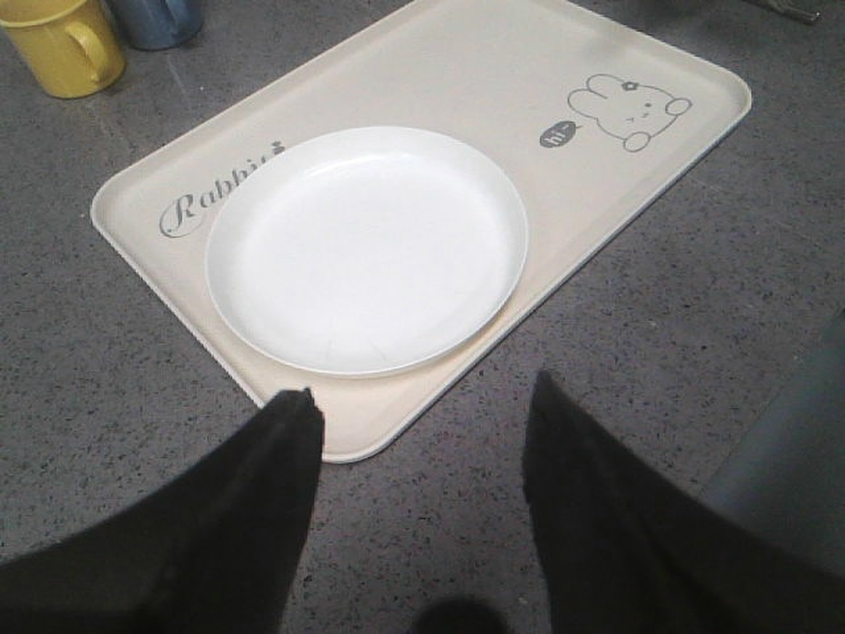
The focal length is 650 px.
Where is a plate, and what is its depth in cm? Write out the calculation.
Location: (371, 247)
Endpoints: (206, 251), (526, 251)
Span in pixels = 526 - 206 = 320 px
Physical span ≈ 18.1 cm
Depth = focal length · physical span / span in pixels = 650 · 18.1 / 320 = 36.8 cm
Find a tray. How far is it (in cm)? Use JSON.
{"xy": [594, 112], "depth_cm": 44.9}
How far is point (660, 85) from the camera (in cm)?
46.1
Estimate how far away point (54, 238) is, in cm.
41.5
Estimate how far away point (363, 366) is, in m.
0.335
